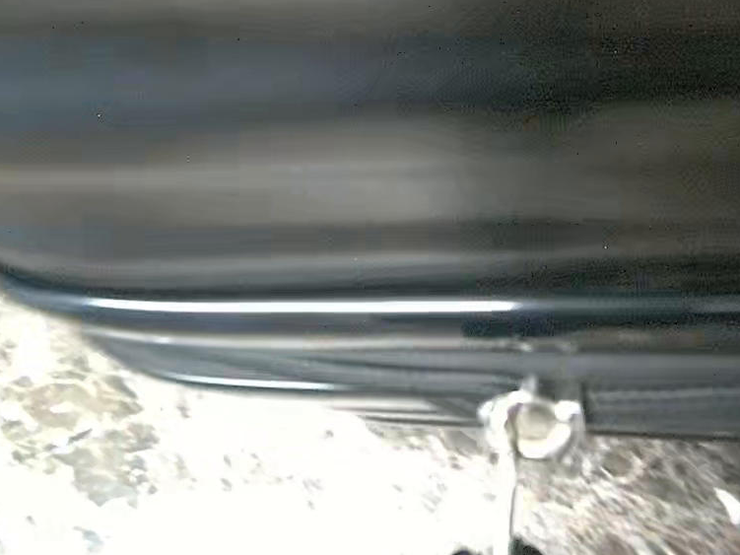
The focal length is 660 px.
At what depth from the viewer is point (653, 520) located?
17.0 cm

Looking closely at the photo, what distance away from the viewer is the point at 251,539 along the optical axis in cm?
19.9

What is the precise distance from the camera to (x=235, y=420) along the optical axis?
211 mm

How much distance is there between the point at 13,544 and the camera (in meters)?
0.22

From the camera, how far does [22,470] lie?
226 millimetres

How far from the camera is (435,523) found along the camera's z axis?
0.18 meters

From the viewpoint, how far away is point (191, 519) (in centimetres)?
20.6

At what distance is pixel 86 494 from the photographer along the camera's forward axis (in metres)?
0.22

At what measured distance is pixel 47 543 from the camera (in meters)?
0.22
